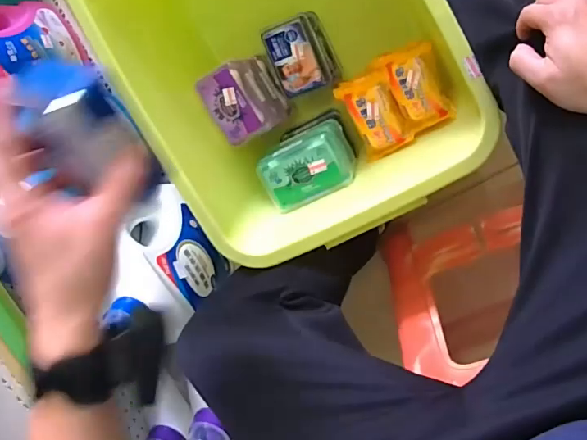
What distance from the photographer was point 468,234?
2.396 ft

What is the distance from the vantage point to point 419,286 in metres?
0.715

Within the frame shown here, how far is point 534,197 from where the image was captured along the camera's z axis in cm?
36.1

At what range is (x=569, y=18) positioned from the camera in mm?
294

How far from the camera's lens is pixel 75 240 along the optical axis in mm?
270

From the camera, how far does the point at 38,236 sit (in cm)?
26.8

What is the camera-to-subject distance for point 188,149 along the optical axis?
2.374 feet
